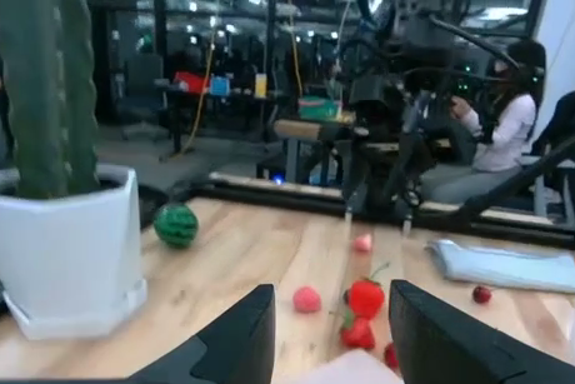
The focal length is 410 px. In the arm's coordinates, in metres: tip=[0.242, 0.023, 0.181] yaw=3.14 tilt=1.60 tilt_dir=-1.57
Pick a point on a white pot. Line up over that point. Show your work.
White pot: at (61, 248)
Where the gripper would land: below the image
Error right in the image ≈ -0.197 m
Error up in the image ≈ 0.222 m
Image right, in the arm's axes = (cos(yaw), sin(yaw)) = (cos(3.14), sin(3.14)) = (-1.000, 0.002)
Image up, in the arm's axes = (-sin(yaw), cos(yaw)) = (-0.002, -1.000)
Move = error right * image right + error up * image up = -0.197 * (-1.000, 0.002) + 0.222 * (-0.002, -1.000) = (0.197, -0.222) m
Goal = tip + move = (0.242, 0.023) + (0.197, -0.222) = (0.439, -0.199) m
Length of the move = sqrt(0.197^2 + (-0.222)^2) = 0.297 m
Already lined up (within 0.02 m)? 0.297 >= 0.02, so no
